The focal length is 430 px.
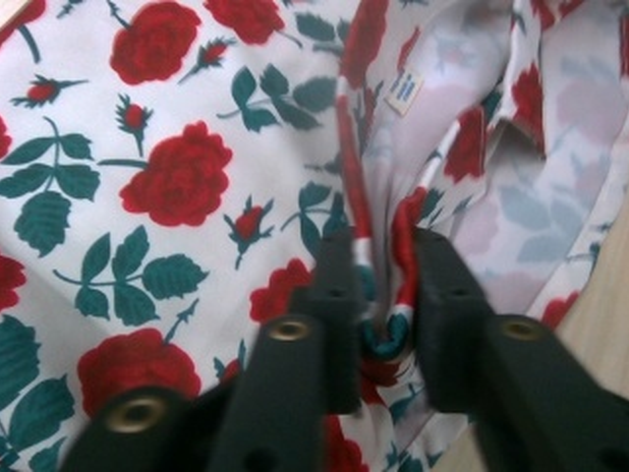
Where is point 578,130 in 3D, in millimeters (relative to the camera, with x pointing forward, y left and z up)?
(151, -97, 39)

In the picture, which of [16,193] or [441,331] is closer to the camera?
[441,331]

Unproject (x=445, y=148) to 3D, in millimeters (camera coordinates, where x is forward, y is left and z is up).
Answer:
(116, -36, 24)

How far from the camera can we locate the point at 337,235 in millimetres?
104

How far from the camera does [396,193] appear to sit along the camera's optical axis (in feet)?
0.369

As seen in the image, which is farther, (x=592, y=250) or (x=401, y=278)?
(x=592, y=250)

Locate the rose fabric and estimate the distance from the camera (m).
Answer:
(384, 295), 0.094 m

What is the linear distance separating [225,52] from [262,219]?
0.065 meters

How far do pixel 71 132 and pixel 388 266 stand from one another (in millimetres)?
122

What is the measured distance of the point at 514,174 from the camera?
0.479ft

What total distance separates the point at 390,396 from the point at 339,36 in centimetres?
14.1

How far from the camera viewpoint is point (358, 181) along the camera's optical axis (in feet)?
0.359

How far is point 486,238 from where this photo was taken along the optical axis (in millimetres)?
136

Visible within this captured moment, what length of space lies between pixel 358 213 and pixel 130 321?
0.075 metres

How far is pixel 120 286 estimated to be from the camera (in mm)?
130

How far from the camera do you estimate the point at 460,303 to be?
0.073m

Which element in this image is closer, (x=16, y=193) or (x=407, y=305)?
(x=407, y=305)

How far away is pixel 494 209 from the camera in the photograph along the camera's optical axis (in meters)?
0.141
